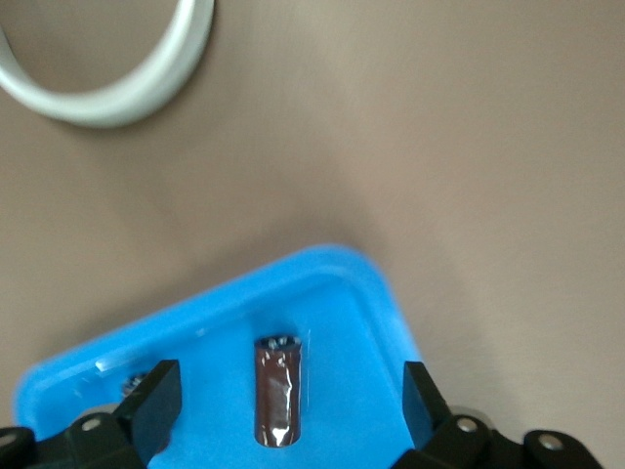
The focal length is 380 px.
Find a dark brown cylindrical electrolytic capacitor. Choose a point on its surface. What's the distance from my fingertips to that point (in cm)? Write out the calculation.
Where the fingertips would meet: at (291, 381), depth: about 16.4 cm
Dark brown cylindrical electrolytic capacitor: at (276, 404), depth: about 21.6 cm
Ahead = object depth - fingertip depth = 21.6 - 16.4 = 5.2 cm
Right of the fingertips: about -1.2 cm
Down from the fingertips: about 3.2 cm
Total distance = sqrt(ahead^2 + right^2 + down^2) = sqrt(5.2^2 + (-1.2)^2 + 3.2^2) = 6.2 cm
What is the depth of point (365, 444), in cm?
23.7
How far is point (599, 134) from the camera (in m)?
0.208
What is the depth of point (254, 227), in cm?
24.2
